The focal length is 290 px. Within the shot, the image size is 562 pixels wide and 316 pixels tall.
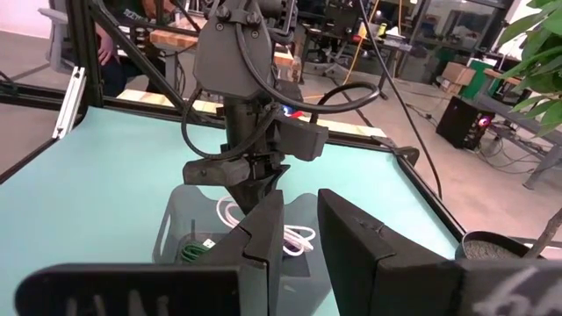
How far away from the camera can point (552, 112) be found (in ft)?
0.797

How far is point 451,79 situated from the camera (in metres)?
4.732

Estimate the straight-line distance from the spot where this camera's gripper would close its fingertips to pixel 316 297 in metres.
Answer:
0.237

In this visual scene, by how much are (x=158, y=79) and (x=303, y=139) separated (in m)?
0.452

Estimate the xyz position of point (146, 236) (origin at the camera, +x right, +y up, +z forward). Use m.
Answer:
(-0.175, -0.107, 0.374)

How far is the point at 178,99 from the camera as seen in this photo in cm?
63.6

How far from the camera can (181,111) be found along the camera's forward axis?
651 millimetres

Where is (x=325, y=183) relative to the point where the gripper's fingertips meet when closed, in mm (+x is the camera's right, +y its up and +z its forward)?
(79, -36, 444)

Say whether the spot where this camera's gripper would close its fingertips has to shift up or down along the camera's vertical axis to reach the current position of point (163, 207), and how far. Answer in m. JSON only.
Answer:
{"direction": "down", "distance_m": 0.059}

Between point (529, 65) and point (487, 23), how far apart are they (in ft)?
17.661

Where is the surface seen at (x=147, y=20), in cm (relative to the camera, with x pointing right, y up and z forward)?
(-71.3, 73.6, 154.6)

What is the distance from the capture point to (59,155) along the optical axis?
0.479 m

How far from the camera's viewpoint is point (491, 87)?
10.866ft

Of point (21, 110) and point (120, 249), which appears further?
point (21, 110)

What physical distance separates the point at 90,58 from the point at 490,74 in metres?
3.911

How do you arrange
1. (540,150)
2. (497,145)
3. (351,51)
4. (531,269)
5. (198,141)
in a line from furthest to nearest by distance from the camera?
(351,51) > (497,145) > (540,150) > (198,141) > (531,269)

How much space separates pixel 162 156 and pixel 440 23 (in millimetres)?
5095

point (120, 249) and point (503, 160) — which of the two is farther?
point (503, 160)

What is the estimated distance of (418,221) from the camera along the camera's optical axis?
0.506 m

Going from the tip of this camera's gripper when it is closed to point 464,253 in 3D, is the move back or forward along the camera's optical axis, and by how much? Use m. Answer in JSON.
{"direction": "forward", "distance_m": 0.222}

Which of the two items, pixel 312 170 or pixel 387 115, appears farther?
pixel 387 115

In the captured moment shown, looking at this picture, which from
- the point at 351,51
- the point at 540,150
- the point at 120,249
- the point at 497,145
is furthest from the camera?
the point at 351,51

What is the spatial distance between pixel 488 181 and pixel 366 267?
3.112 m

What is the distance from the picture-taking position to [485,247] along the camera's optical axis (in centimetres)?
35.4

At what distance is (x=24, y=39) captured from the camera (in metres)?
3.265

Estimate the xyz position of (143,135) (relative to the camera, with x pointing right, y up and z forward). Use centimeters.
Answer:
(-27.5, 4.1, 57.9)

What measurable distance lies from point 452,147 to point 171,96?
3.242 m
